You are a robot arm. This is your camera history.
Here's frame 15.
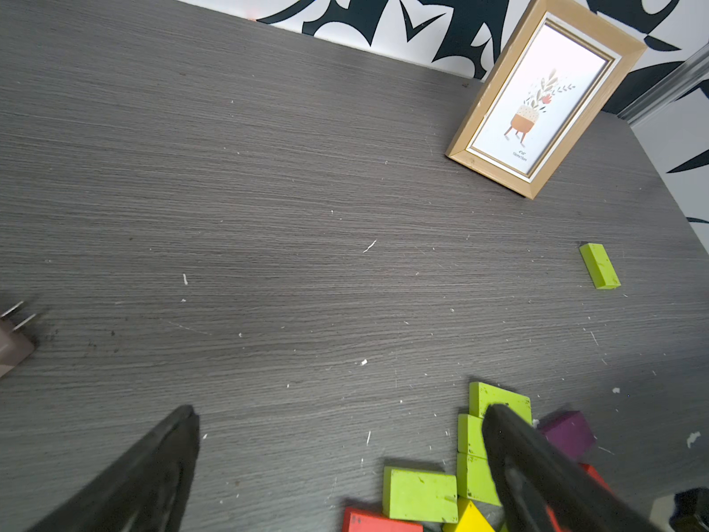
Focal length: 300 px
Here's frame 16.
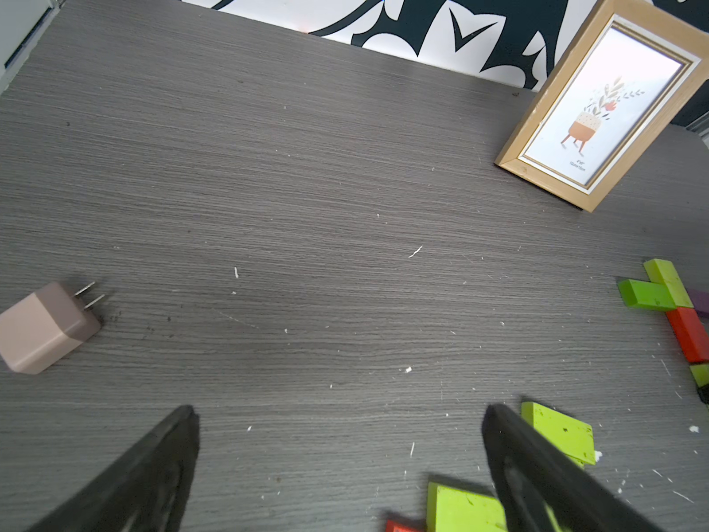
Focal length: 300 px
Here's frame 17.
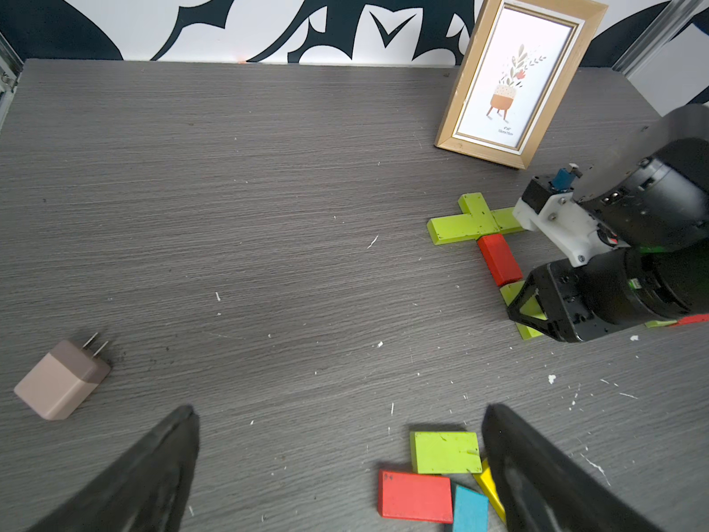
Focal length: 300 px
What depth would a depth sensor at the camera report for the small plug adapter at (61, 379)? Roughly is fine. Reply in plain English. From the lens, the small plug adapter at (61, 379) is about 23 centimeters away.
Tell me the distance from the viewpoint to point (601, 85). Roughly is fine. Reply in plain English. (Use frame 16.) The distance between the lens and point (601, 85) is 35 centimeters.
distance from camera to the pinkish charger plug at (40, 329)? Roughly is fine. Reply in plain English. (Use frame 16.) Looking through the camera, the pinkish charger plug at (40, 329) is about 19 centimeters away.
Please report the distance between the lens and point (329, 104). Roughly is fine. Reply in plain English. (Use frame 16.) The estimated depth of point (329, 104) from the camera is 39 centimeters.
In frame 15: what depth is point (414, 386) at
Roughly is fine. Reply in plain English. Point (414, 386) has a depth from the camera of 29 centimeters.
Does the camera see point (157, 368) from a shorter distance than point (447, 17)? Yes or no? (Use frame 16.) yes
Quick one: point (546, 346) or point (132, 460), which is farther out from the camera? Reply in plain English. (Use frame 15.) Of point (132, 460) and point (546, 346), the one with the larger depth is point (546, 346).
